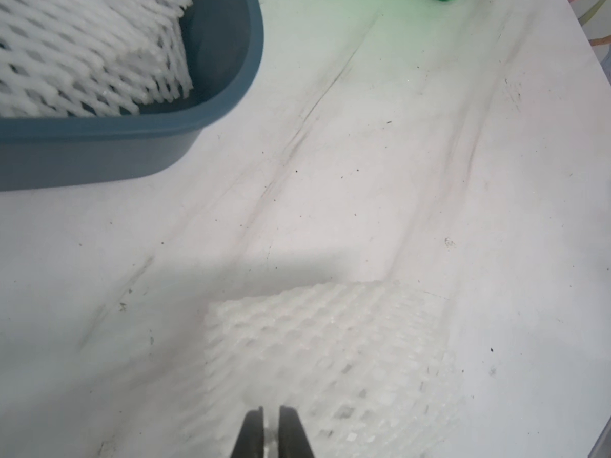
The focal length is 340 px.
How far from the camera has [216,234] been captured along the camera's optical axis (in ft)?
0.535

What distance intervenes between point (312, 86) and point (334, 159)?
0.047m

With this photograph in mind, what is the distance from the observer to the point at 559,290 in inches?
12.26

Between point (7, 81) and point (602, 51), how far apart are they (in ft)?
2.461

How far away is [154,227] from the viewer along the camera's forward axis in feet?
0.489

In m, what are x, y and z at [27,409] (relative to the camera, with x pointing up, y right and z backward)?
(-0.060, -0.098, -0.111)

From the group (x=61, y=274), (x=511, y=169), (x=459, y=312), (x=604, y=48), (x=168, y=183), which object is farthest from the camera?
(x=604, y=48)

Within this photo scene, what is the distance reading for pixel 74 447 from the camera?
0.116 metres

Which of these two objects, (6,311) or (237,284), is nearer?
(6,311)

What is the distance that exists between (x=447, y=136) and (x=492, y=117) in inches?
3.04

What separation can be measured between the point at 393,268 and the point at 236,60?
14.7 cm

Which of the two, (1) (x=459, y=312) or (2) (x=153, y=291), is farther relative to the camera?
(1) (x=459, y=312)

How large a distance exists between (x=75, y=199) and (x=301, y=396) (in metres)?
0.116

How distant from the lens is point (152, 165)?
0.447 ft

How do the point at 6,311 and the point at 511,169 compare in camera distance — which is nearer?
the point at 6,311

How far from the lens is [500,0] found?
0.408 metres

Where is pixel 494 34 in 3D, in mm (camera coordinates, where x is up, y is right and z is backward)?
(187, 192, -378)

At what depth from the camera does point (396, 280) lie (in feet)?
0.713

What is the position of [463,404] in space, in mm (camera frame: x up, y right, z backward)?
(-101, 95, -220)

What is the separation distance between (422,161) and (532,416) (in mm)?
182

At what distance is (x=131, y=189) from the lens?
0.148 m

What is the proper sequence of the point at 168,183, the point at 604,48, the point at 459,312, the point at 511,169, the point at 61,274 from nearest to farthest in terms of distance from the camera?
the point at 61,274, the point at 168,183, the point at 459,312, the point at 511,169, the point at 604,48

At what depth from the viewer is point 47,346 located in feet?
0.389
